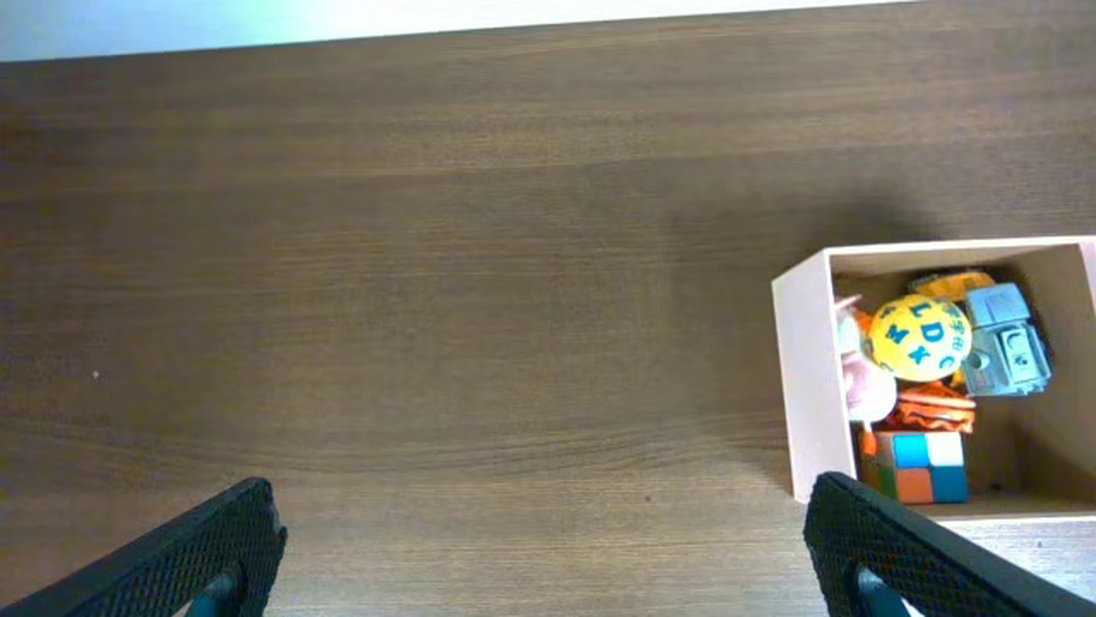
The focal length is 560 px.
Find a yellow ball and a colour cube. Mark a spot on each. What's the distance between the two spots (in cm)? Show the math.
Yellow ball: pixel (918, 335), depth ≈ 39.7 cm
Colour cube: pixel (915, 472), depth ≈ 40.6 cm
Difference across the image ≈ 10.2 cm
Depth difference = 40.6 − 39.7 = 0.9 cm
Total distance = √(difference across the image² + depth difference²) = √(10.2² + 0.9²) = 10.2 cm
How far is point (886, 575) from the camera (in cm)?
7.6
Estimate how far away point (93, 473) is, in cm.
48.4
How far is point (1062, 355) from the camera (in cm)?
40.7
